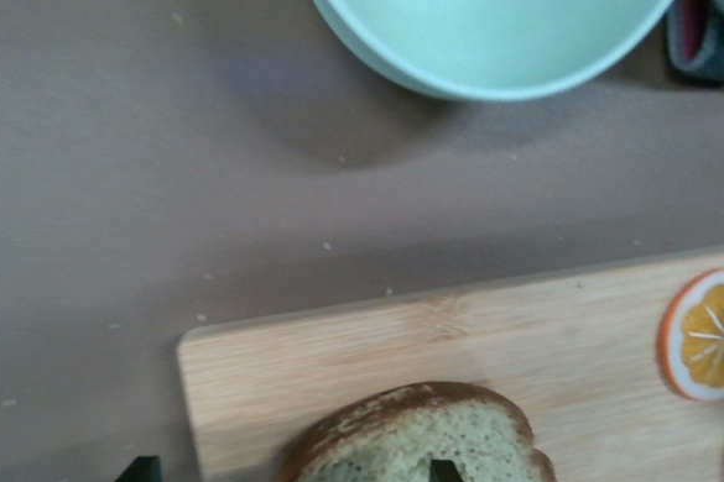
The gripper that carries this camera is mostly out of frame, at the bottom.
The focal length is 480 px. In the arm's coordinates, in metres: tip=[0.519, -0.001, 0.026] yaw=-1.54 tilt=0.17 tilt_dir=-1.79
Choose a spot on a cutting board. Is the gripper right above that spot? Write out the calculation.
Cutting board: pixel (303, 371)
Where the gripper would land: (297, 463)
Offset right in the picture ~ 0.005 m
Offset up in the picture ~ 0.030 m
Picture right, in the arm's axes = (cos(yaw), sin(yaw)) = (cos(-1.54), sin(-1.54)) = (0.031, -1.000)
Picture up, in the arm's axes = (-sin(yaw), cos(yaw)) = (1.000, 0.031)
Move = offset right * picture right + offset up * picture up = 0.005 * (0.031, -1.000) + 0.030 * (1.000, 0.031) = (0.030, -0.004) m
Target = tip + move = (0.519, -0.001) + (0.030, -0.004) = (0.549, -0.005) m
Distance to move = sqrt(0.030**2 + (-0.004)**2) = 0.030 m
Lined up (within 0.02 m)? 0.030 >= 0.02, so no
